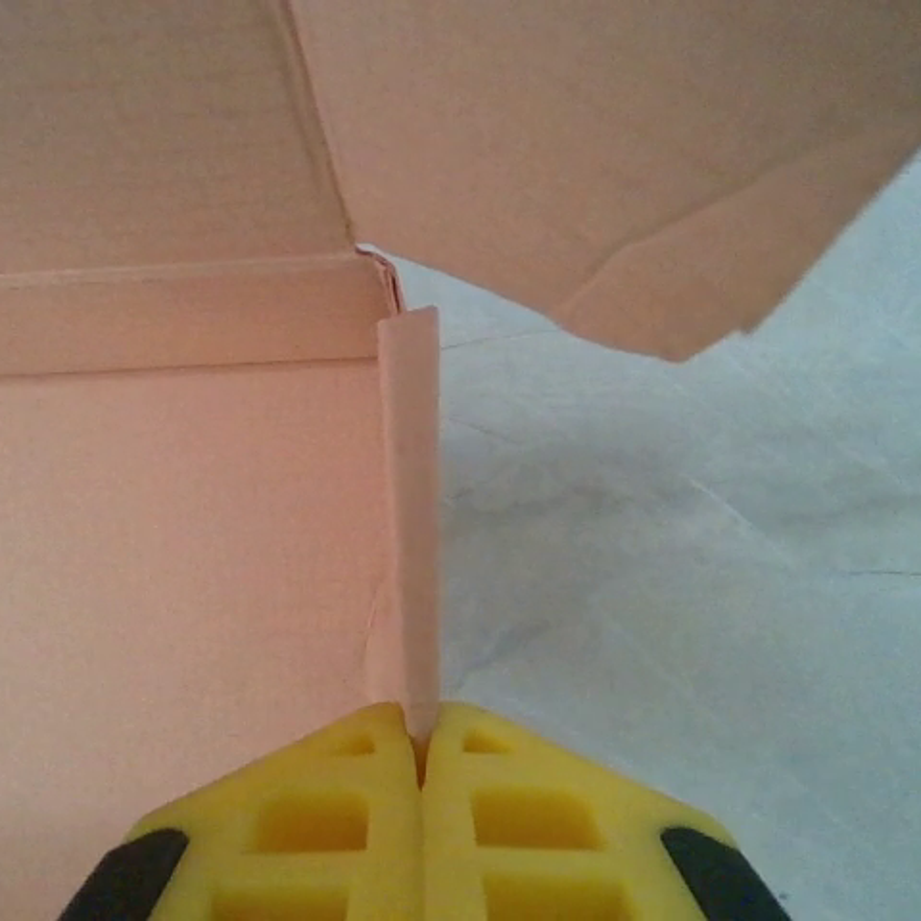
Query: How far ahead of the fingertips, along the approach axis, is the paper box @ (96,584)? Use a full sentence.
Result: Along the gripper's pointing direction, the paper box @ (96,584) lies ahead of the fingertips by 3.3 cm.
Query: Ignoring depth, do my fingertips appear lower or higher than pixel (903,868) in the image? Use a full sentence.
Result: In the image, the fingertips appear higher than pixel (903,868).
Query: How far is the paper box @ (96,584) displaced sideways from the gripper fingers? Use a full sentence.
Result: Measured sideways from the fingers, the position of the paper box @ (96,584) is 5.3 cm to the left.
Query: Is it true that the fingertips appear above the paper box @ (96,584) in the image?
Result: No.
